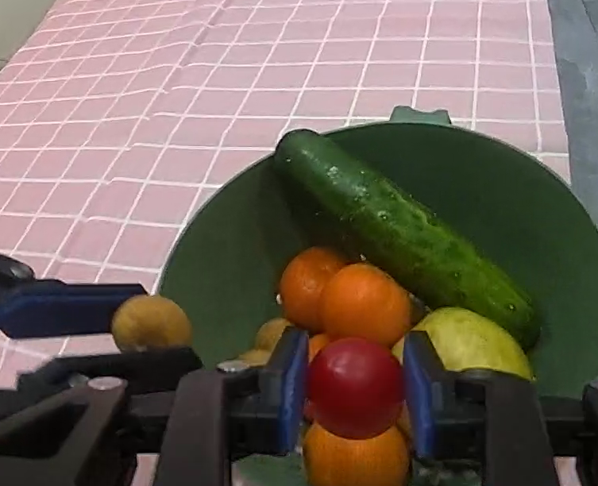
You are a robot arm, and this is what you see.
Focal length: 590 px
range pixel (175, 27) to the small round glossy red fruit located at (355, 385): 56.8 cm
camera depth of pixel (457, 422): 9.2 cm
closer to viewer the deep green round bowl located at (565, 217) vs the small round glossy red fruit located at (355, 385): The small round glossy red fruit
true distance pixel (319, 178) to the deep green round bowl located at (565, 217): 11.7 cm
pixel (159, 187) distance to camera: 43.8 cm
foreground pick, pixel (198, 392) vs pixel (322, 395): Pixel (198, 392)
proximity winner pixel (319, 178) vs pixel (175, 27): Pixel (319, 178)
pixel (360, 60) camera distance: 49.6 cm
